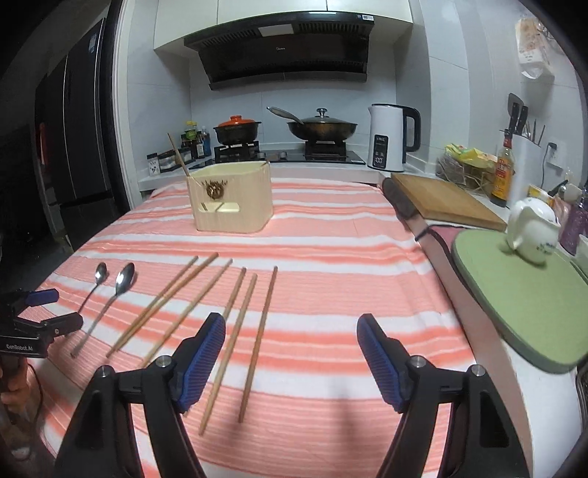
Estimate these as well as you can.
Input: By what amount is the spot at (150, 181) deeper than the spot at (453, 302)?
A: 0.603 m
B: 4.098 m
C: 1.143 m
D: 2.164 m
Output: A: 0.603 m
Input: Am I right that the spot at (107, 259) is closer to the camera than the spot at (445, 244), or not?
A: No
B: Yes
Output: A: No
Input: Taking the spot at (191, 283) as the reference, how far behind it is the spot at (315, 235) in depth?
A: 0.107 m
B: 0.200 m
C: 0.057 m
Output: A: 0.107 m
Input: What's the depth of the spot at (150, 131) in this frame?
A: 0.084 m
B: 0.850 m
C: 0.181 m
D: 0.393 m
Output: B: 0.850 m
